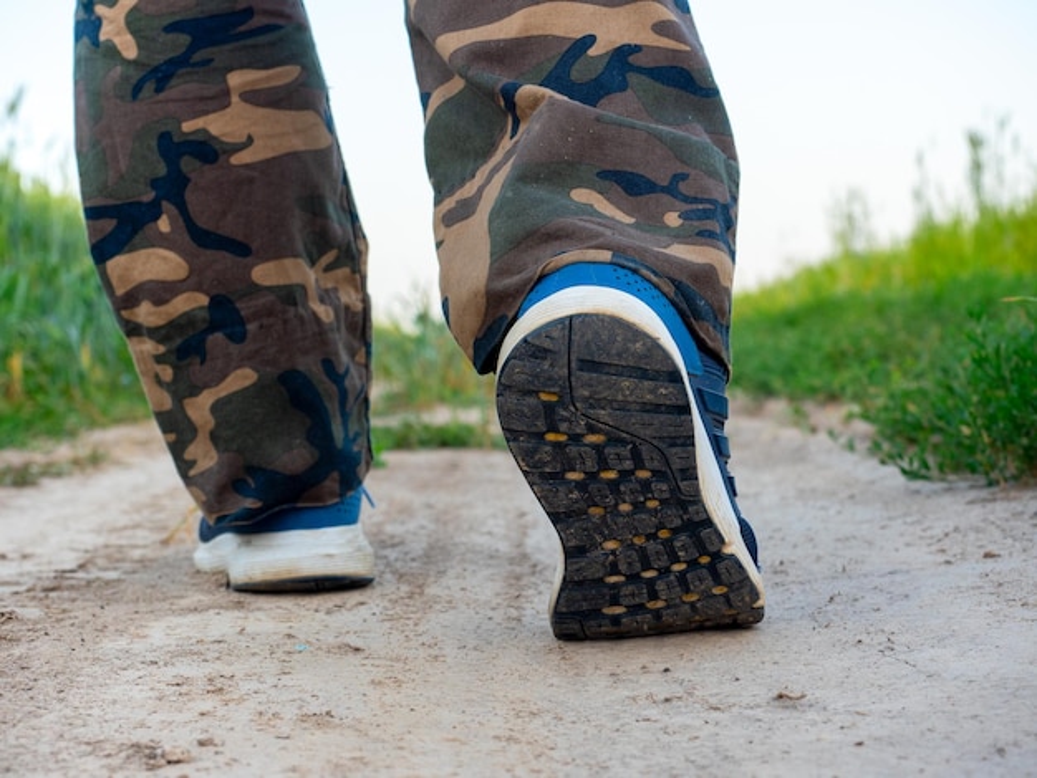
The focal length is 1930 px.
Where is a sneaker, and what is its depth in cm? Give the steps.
Position in the image: (627, 457)
Edges: (567, 268), (680, 629)
Size in the image = √((680 − 567)² + (629 − 268)²) = 378 px
Actual size ≈ 18.0 cm
Depth = focal length × actual size ÷ size in the image = 1930 × 18.0 ÷ 378 = 91.9 cm
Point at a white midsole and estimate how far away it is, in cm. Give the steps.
Position in the image: (703, 441)
Edges: (567, 288), (762, 606)
Size in the image = √((762 − 567)² + (606 − 288)²) = 373 px
Actual size ≈ 17.4 cm
Depth = focal length × actual size ÷ size in the image = 1930 × 17.4 ÷ 373 = 90.0 cm
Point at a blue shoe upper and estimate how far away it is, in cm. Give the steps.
Position in the image: (681, 336)
Edges: (588, 264), (757, 565)
Size in the image = √((757 − 588)² + (565 − 264)²) = 345 px
Actual size ≈ 16.7 cm
Depth = focal length × actual size ÷ size in the image = 1930 × 16.7 ÷ 345 = 93.4 cm
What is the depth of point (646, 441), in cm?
91.0
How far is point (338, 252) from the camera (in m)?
1.206
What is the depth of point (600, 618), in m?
0.972
